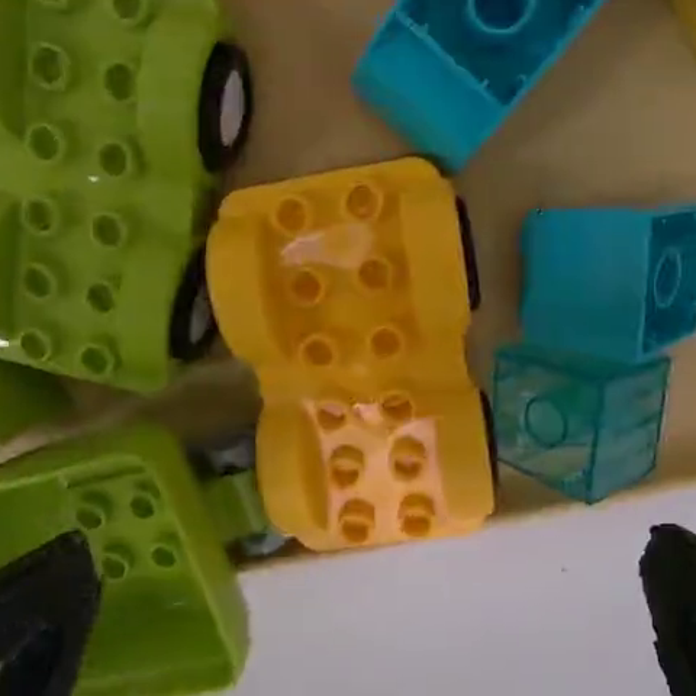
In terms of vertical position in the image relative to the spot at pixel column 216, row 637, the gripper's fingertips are further up.
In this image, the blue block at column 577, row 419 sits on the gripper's right.
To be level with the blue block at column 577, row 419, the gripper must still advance 1.8 inches.
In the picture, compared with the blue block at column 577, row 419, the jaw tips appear lower.
